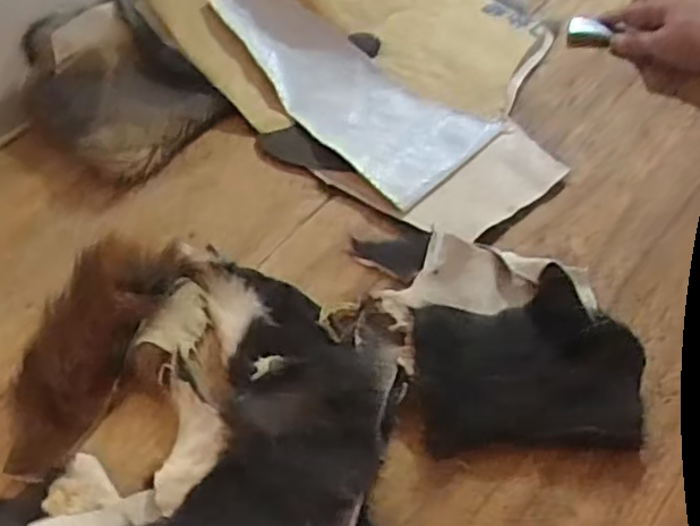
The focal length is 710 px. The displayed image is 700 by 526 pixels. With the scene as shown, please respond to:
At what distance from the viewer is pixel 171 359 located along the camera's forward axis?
0.458 metres

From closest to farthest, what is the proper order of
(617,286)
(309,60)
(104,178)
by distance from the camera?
(617,286)
(104,178)
(309,60)

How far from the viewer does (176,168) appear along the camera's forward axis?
583 millimetres

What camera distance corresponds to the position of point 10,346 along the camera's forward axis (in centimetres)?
48.8

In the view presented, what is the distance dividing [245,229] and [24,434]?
211 millimetres

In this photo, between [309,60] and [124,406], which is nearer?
[124,406]

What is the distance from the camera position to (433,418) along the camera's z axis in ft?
1.403

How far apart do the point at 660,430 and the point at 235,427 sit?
25.2 centimetres

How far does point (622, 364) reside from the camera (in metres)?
0.431

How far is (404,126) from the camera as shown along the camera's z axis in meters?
0.602

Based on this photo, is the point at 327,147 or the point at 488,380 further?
the point at 327,147

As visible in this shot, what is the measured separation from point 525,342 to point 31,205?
395 millimetres

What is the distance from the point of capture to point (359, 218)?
1.793 ft

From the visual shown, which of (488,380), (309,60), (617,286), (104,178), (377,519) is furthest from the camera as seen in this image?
(309,60)

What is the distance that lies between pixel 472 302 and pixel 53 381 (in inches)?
10.64

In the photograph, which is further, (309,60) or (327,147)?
(309,60)

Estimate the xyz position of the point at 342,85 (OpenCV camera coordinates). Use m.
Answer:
(-0.006, -0.156, 0.625)

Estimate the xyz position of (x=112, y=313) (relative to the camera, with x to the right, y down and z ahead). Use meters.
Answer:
(-0.152, 0.032, 0.454)

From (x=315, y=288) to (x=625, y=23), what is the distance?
0.394m

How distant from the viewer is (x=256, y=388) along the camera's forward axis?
428 millimetres

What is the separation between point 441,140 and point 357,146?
2.80 inches

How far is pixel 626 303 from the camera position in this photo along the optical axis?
480mm

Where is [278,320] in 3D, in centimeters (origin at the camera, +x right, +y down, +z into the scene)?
(-4.7, 3.7, 46.5)
